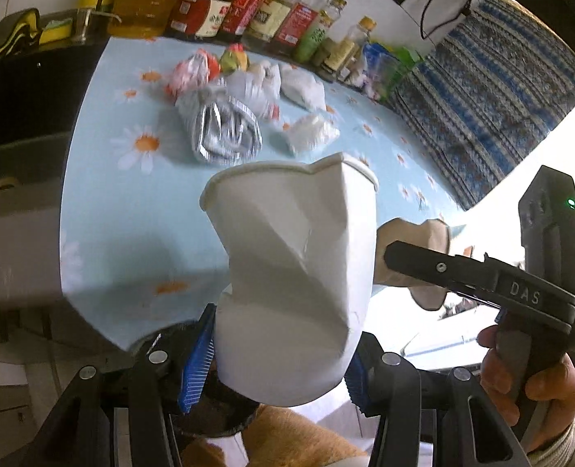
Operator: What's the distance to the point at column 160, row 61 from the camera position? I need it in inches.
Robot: Around 10.2 in
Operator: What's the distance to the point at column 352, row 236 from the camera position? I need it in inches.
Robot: Around 3.1 in
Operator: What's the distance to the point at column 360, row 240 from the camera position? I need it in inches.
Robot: Around 3.2 in
